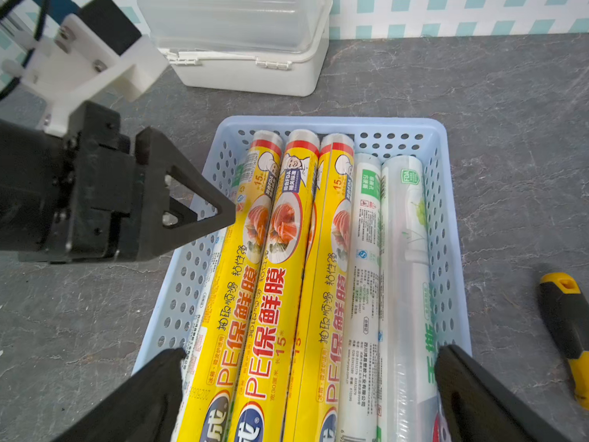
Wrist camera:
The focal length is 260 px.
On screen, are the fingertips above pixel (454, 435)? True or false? true
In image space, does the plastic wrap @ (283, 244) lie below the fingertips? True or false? false
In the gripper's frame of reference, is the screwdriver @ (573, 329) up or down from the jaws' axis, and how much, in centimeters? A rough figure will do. down: 10 cm
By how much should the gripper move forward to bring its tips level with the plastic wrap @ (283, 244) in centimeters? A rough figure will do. 14 cm
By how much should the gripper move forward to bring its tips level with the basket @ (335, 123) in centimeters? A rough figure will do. 25 cm
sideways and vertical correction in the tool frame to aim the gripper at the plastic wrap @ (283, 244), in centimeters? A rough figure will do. left: 2 cm, then down: 4 cm
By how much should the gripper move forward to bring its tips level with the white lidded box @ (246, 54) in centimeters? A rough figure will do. 39 cm
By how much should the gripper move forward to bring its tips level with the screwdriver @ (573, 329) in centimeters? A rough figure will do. 11 cm
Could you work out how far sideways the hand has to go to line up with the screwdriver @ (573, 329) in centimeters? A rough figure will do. right: 24 cm
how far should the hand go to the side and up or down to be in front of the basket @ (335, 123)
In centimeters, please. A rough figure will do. right: 3 cm, then up: 5 cm
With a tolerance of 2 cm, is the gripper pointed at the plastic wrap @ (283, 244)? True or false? false
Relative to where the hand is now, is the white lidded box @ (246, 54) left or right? left
